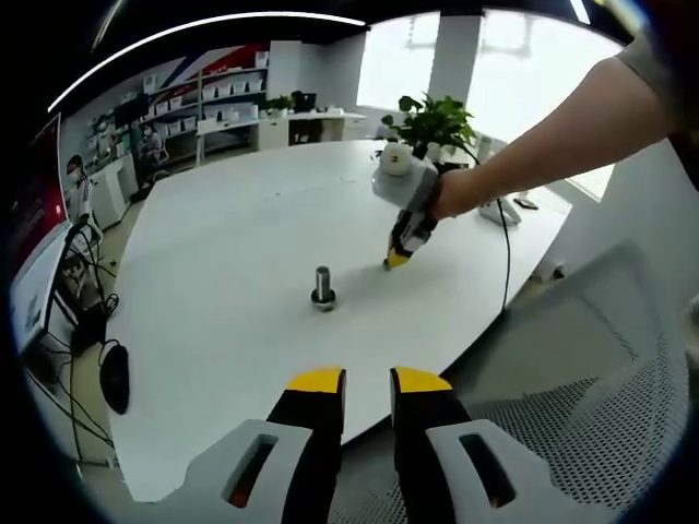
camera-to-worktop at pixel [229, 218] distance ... 50 cm
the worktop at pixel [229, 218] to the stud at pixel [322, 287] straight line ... 37 cm
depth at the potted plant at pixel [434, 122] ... 80 cm
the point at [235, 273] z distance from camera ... 37 cm
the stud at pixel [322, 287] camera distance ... 31 cm
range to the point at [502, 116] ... 201 cm
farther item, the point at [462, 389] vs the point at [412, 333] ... the point at [412, 333]
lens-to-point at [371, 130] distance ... 375 cm
